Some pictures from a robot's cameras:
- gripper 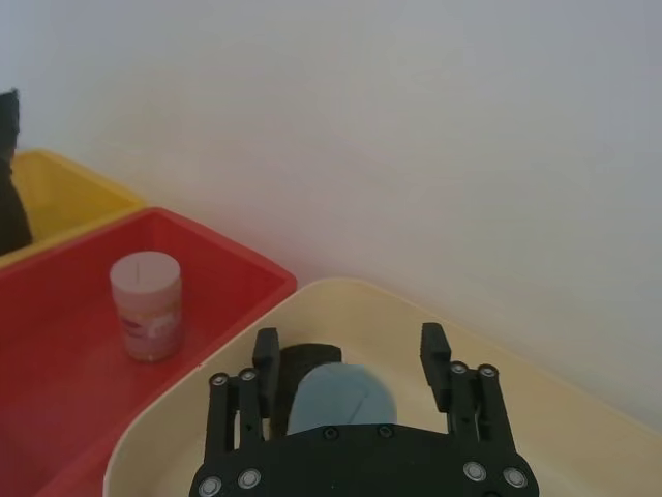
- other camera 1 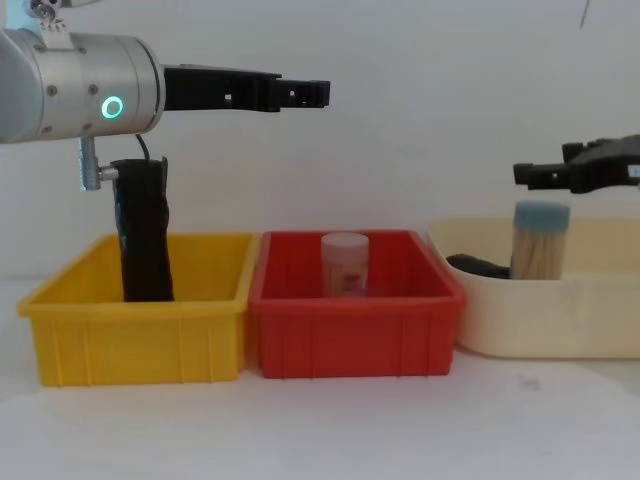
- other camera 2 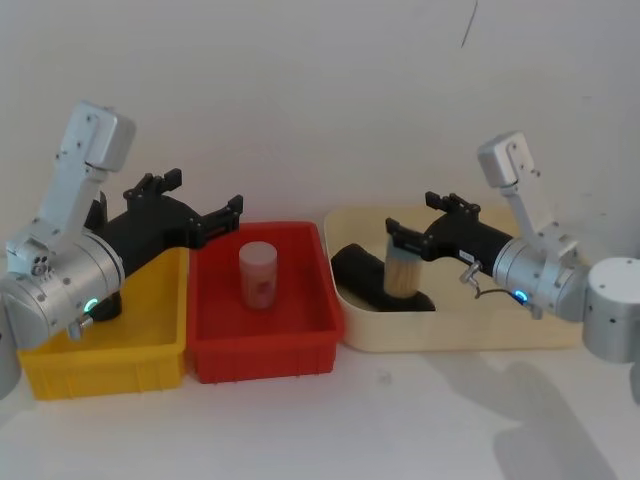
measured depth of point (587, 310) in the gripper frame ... 29.3 cm
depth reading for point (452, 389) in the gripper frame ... 14.3 cm
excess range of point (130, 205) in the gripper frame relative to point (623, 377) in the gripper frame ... 10.5 cm
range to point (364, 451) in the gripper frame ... 10.6 cm
